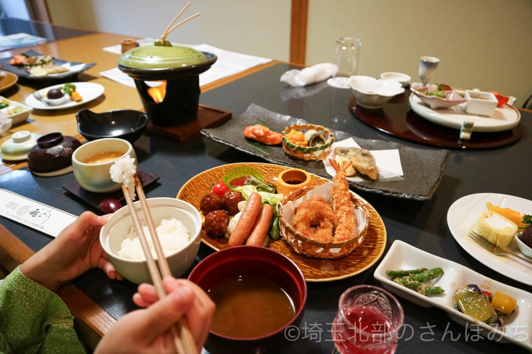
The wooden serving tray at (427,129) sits eighty-six centimetres from the camera.
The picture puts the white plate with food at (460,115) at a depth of eighty-seven centimetres.
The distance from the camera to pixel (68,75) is one hundred ten centimetres.
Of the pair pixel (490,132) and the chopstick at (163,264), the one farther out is pixel (490,132).
